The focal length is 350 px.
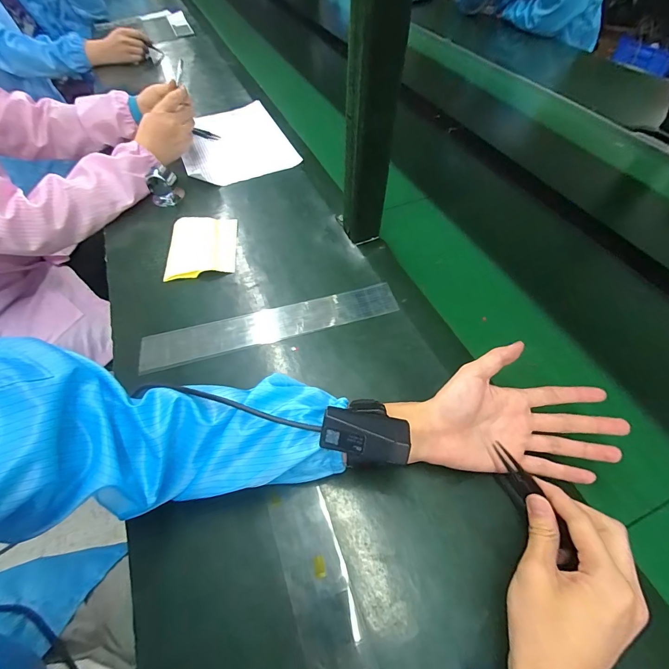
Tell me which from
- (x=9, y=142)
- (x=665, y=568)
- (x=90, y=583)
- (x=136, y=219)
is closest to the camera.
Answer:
(x=665, y=568)

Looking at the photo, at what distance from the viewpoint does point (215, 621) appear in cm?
27.9

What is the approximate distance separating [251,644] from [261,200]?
57.9cm

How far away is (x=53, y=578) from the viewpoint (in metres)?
0.399

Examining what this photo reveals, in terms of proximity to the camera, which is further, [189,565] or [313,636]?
[189,565]

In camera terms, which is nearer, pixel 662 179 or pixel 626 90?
pixel 662 179

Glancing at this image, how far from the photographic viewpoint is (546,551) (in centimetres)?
25.7

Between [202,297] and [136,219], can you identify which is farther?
[136,219]

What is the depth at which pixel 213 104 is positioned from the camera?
0.870m

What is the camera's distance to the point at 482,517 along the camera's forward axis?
306mm

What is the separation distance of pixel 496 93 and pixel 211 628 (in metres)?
1.495

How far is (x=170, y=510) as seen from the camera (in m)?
0.320

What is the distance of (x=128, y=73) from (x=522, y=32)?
1379 millimetres

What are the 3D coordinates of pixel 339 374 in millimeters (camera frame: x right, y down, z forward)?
(6, 46, 398)

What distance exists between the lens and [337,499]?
0.321 metres

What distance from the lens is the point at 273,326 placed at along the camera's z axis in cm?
43.7

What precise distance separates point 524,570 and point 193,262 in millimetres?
495

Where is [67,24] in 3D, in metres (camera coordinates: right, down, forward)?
(-1.075, -1.247, 1.398)

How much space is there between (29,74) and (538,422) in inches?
64.73

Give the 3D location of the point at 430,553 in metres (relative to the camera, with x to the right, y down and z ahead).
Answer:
(0.081, 0.185, 0.294)

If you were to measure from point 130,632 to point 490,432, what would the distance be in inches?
17.18

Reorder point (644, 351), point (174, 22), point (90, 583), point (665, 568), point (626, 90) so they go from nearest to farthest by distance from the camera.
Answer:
1. point (665, 568)
2. point (90, 583)
3. point (644, 351)
4. point (626, 90)
5. point (174, 22)

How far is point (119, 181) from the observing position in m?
0.577
